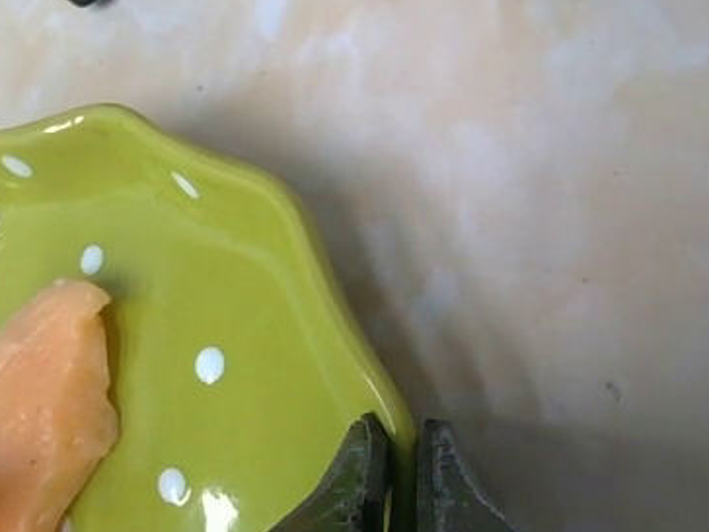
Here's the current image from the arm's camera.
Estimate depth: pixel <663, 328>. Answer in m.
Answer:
Looks like 0.130 m.
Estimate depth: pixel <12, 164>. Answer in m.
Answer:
Looks like 0.203 m.
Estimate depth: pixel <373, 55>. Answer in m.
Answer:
Looks like 0.176 m.
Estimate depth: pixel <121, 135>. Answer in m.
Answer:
Looks like 0.184 m.
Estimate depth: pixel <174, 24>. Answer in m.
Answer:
Looks like 0.218 m.
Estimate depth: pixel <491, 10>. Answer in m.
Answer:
Looks like 0.160 m.
